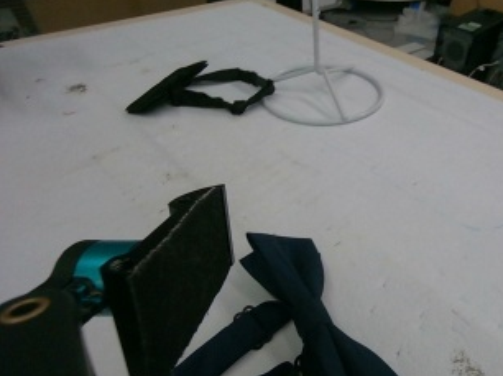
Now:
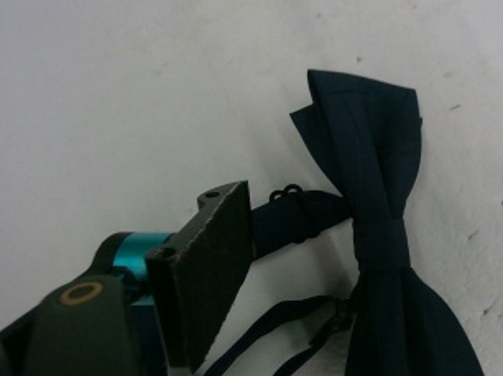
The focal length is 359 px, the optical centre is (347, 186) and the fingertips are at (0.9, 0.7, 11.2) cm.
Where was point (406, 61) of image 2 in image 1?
[302, 227]
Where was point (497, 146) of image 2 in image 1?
[369, 256]
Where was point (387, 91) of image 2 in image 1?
[294, 241]
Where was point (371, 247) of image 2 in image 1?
[305, 318]
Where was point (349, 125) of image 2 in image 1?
[275, 258]
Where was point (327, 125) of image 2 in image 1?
[264, 258]
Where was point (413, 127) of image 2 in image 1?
[314, 255]
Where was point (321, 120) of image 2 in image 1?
[259, 257]
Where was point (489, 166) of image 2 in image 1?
[368, 268]
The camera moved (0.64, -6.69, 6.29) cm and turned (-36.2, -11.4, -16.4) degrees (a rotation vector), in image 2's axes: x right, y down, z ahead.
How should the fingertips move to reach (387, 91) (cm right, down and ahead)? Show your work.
Same point in image 1: (294, 241)
Lens distortion: small
Without the rotation = (294, 241) rotated by (36.2, 11.4, 16.4) degrees = (387, -6)
Parallax in y = -6 - 91 = -97 px
Pixels from centre = -6 - 186 = -192 px
Depth = (focal length × move down - pixels from centre × move ahead) / parallax = (359 × (-6.69) - (-192) × 6.29) / (-97) = (-2401.71 - (-1207.68)) / (-97) = -1194.03 / (-97) = 12.3 cm
Right of the camera = (x - centre x) × depth / focal length = (387 - 347) × 12.3 / 359 = 1.4 cm
Down from the camera = (y - centre y) × depth / focal length = (91 - 186) × 12.3 / 359 = -3.3 cm
Offset = (right, down, depth) - fingertips = (1.4, -3.3, 12.3) - (0.9, 0.7, 11.2) = (0.5, -4.0, 1.1) cm
Between the fingers? no
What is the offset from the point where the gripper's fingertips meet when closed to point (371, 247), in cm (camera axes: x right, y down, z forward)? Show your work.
Same point in image 1: (305, 318)
Lens distortion: small
Without the rotation = (305, 318) rotated by (36.2, 11.4, 16.4) degrees = (377, 79)
Parallax in y = 79 - 247 = -168 px
Pixels from centre = 79 - 186 = -107 px
Depth = (focal length × move down - pixels from centre × move ahead) / parallax = (359 × (-6.69) - (-107) × 6.29) / (-168) = (-2401.71 - (-673.03)) / (-168) = -1728.68 / (-168) = 10.3 cm
Right of the camera = (x - centre x) × depth / focal length = (371 - 347) × 10.3 / 359 = 0.7 cm
Down from the camera = (y - centre y) × depth / focal length = (247 - 186) × 10.3 / 359 = 1.8 cm
Offset = (right, down, depth) - fingertips = (0.7, 1.8, 10.3) - (0.9, 0.7, 11.2) = (-0.2, 1.1, -0.9) cm
Between the fingers? yes
